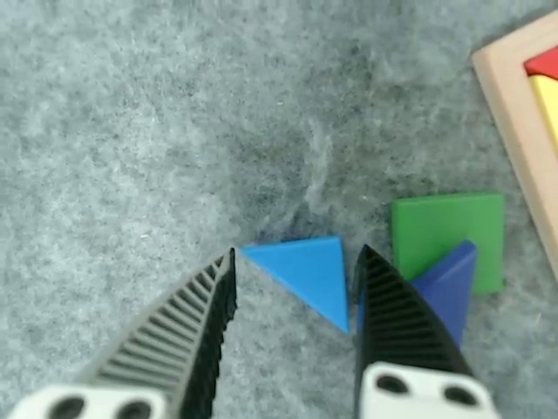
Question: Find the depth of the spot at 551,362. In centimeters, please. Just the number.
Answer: 14.7

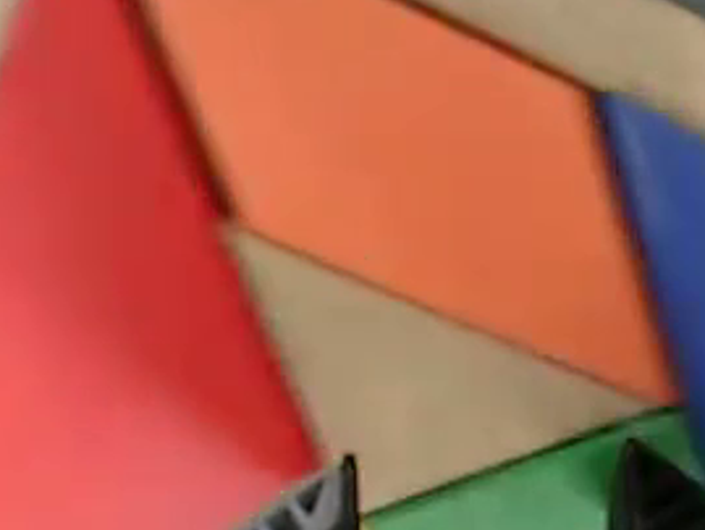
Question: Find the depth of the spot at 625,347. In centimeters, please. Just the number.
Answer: 11.5

